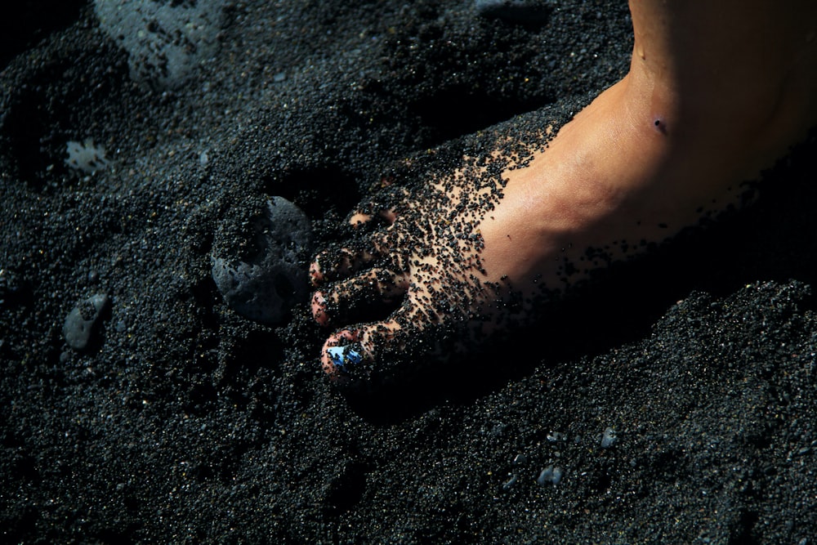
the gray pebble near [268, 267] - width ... 5.2cm.
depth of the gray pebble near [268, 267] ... 47.4cm.
